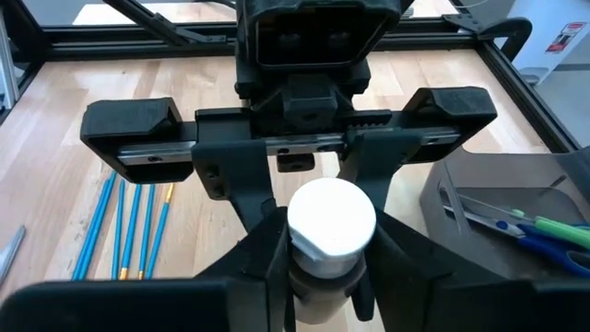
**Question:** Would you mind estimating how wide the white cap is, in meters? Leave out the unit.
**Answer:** 0.025

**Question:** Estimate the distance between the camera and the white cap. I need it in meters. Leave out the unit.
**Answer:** 0.089

